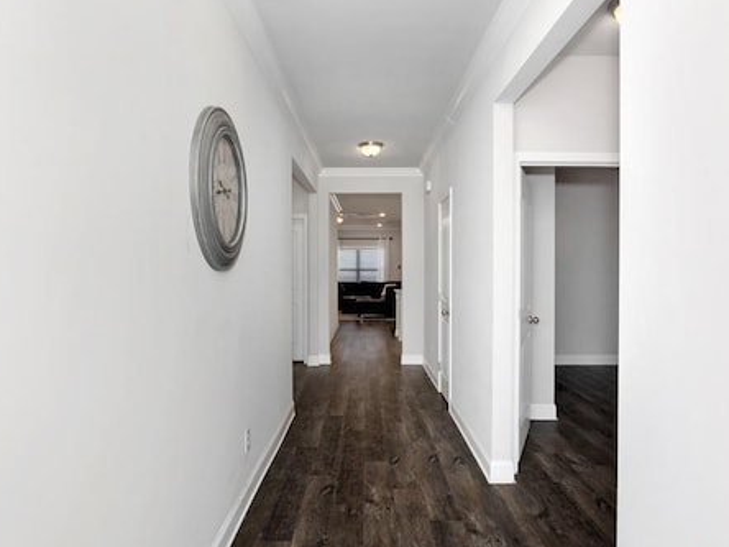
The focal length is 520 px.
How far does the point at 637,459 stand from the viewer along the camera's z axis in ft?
4.64

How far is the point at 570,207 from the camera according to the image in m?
6.52

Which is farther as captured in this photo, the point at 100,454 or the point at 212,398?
the point at 212,398

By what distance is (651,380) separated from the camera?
1.36 metres

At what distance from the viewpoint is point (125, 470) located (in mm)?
1346

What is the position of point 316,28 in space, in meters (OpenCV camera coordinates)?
(-0.26, -1.31, 2.76)

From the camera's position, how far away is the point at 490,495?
289cm

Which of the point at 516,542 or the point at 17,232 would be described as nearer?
the point at 17,232

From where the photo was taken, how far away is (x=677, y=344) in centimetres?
124

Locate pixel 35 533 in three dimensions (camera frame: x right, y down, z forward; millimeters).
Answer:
(-635, 500, 961)

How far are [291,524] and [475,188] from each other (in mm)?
2359

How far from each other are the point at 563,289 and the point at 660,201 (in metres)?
5.58

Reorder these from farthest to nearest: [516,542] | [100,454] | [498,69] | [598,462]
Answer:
1. [598,462]
2. [498,69]
3. [516,542]
4. [100,454]

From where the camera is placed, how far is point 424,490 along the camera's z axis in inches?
115

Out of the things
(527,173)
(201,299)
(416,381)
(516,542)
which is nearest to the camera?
(201,299)

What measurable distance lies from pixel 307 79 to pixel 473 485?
2803mm

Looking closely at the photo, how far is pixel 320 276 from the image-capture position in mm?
6704

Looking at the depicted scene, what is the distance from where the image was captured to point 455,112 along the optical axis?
412 centimetres

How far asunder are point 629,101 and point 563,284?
5478mm

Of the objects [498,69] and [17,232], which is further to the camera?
[498,69]

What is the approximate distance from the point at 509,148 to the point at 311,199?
3879 millimetres

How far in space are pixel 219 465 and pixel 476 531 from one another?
1.27 meters

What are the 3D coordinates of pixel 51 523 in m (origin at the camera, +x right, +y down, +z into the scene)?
(-0.64, 0.51, 1.02)
